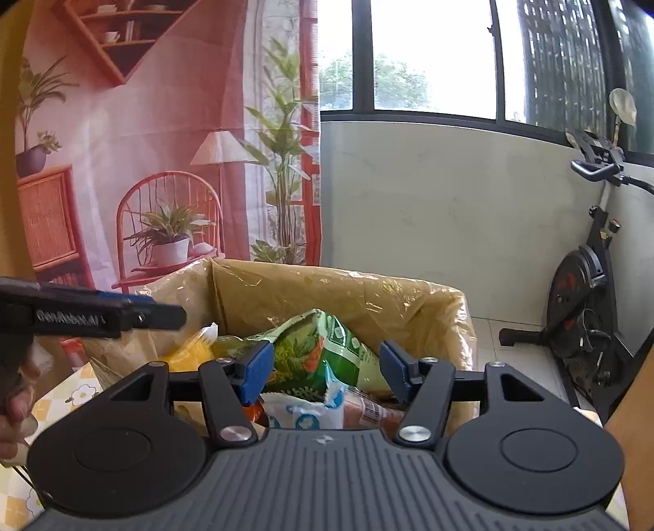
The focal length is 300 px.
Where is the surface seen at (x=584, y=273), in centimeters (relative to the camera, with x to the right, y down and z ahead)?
(104.0, 0.7, 88.9)

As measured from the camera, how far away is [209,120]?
0.944 meters

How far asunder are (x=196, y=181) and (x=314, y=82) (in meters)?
0.696

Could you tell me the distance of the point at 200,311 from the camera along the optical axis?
0.341 metres

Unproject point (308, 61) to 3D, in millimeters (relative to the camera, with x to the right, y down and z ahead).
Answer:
(-69, -934, 1126)

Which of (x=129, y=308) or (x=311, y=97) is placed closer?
(x=129, y=308)

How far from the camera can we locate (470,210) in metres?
1.349

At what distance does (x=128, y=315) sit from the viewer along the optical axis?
0.448 feet

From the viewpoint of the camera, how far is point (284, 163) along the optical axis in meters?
1.219

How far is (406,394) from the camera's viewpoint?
90 mm

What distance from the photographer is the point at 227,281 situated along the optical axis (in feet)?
1.149

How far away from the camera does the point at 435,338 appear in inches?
9.87

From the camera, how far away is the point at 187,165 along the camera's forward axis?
3.100 feet

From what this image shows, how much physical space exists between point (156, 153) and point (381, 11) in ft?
4.702

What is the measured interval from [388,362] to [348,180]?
1.509m

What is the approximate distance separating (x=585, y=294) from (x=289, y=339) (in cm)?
117.5

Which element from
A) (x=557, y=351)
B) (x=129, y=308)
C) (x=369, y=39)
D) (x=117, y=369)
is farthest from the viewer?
(x=369, y=39)

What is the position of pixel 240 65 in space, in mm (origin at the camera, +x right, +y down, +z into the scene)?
(-316, -786, 941)

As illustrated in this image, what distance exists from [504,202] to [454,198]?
0.844 feet

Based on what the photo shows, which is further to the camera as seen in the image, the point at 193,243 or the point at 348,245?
the point at 348,245

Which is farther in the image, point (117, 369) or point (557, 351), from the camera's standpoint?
point (557, 351)

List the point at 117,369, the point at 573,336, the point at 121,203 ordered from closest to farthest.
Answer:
the point at 117,369, the point at 121,203, the point at 573,336

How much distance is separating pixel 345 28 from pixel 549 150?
4.180 ft
